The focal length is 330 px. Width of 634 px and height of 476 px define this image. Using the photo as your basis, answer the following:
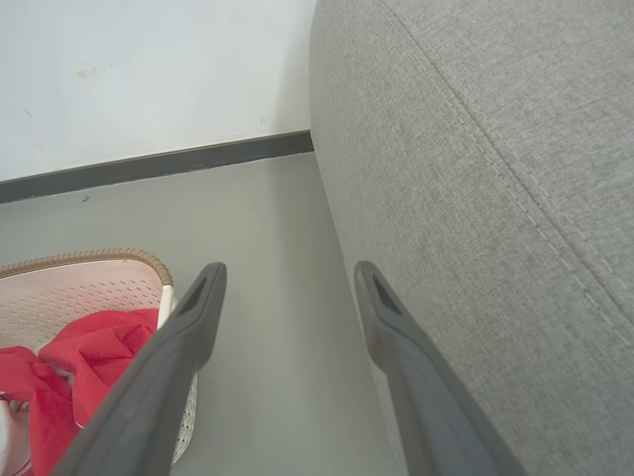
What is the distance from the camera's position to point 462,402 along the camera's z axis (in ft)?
0.21

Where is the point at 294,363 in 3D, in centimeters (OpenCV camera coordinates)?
(-2.8, 16.3, 41.2)

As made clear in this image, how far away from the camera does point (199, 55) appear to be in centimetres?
48.0

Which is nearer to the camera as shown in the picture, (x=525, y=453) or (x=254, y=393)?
(x=525, y=453)

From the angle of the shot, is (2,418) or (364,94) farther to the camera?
(2,418)

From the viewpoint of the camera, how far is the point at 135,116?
53.6cm

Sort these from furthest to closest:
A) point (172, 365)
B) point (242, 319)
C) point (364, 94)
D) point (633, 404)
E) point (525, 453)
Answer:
1. point (242, 319)
2. point (364, 94)
3. point (525, 453)
4. point (633, 404)
5. point (172, 365)

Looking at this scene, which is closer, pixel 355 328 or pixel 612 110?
pixel 612 110

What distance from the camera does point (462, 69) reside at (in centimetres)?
17.2

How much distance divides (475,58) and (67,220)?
0.68 metres

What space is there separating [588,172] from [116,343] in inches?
15.32

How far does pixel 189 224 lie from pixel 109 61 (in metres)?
0.26

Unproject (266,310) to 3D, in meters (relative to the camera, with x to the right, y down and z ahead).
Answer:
(-0.070, 0.103, 0.457)

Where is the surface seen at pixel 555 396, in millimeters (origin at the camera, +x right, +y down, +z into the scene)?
(81, 54, 107)

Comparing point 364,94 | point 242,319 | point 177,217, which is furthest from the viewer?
point 177,217

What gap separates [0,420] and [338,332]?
1.237ft

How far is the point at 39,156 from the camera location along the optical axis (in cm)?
56.3

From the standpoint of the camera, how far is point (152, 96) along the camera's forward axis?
0.52 meters

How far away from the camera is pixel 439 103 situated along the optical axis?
17.4 centimetres

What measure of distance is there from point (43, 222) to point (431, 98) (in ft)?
2.28

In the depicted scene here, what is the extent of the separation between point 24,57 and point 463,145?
1.962 feet

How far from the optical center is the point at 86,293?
0.38 meters

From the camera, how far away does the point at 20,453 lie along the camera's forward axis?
286mm
